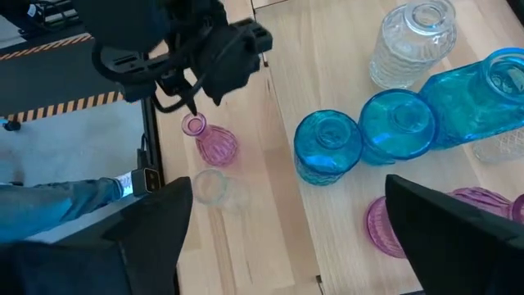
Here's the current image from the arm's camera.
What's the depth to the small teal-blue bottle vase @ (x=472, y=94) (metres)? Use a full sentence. The camera is separated from the small teal-blue bottle vase @ (x=472, y=94) by 0.218 m.
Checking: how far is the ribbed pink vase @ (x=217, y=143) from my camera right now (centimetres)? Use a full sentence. Relative to the camera, the ribbed pink vase @ (x=217, y=143) sits at a depth of 42.4 cm.
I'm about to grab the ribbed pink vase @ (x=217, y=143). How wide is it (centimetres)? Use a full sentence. Width-wise, the ribbed pink vase @ (x=217, y=143) comes in at 5.1 cm.
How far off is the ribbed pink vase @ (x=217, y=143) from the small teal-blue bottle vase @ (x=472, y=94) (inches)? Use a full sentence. The estimated distance from the ribbed pink vase @ (x=217, y=143) to the small teal-blue bottle vase @ (x=472, y=94) is 12.7 in.
